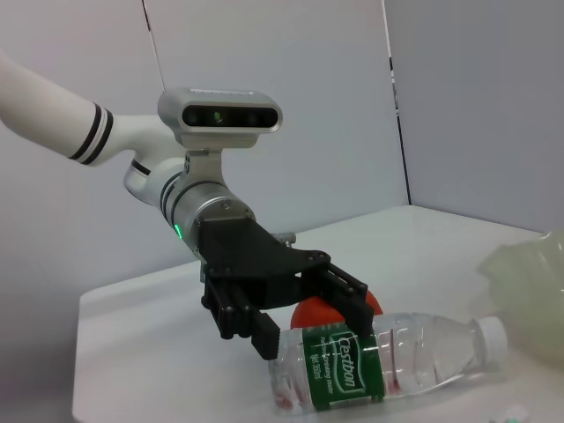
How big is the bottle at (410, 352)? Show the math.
Real span ≈ 18.4 cm
Edge pixels: (270, 375), (505, 337)
Apparent span = √((505 - 270)² + (375 - 337)²) = 238 px
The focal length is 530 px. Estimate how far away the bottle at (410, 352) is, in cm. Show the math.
Depth = focal length × real span / apparent span = 530 × 18.4 / 238 = 41.0 cm
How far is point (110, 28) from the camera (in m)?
0.80
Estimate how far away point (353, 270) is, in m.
0.71
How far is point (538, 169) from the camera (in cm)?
68.6
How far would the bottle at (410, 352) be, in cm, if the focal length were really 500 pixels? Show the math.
Depth = focal length × real span / apparent span = 500 × 18.4 / 238 = 38.7 cm
